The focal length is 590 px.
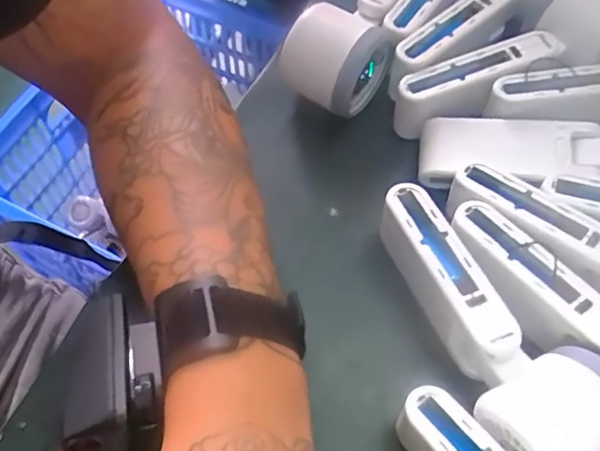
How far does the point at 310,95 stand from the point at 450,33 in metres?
0.096

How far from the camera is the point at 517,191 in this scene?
32.6cm

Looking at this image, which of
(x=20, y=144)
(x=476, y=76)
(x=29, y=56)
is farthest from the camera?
(x=20, y=144)

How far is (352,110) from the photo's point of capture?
0.388 metres

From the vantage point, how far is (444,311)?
0.301 meters

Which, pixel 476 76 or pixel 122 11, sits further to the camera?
pixel 476 76

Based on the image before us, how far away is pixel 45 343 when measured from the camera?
442 millimetres

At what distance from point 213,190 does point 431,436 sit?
149 millimetres

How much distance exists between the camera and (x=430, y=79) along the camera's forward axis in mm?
363

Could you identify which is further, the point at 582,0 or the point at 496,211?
the point at 582,0

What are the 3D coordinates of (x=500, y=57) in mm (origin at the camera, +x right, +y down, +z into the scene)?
(122, -102, 367)

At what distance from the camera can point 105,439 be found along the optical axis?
230 mm

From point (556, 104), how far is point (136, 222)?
0.815 feet

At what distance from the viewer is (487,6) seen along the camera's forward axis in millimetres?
383

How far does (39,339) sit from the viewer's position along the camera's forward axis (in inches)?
17.35

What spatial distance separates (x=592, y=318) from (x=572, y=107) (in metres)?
0.131

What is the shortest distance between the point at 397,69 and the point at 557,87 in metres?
0.095

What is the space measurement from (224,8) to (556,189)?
2.248ft

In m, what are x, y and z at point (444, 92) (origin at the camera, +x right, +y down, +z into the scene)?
(0.087, -0.080, 0.360)

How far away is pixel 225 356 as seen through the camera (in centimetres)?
22.3

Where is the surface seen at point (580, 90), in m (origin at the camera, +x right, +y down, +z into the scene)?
(0.162, -0.078, 0.351)

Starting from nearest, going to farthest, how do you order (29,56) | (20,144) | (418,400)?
(418,400), (29,56), (20,144)
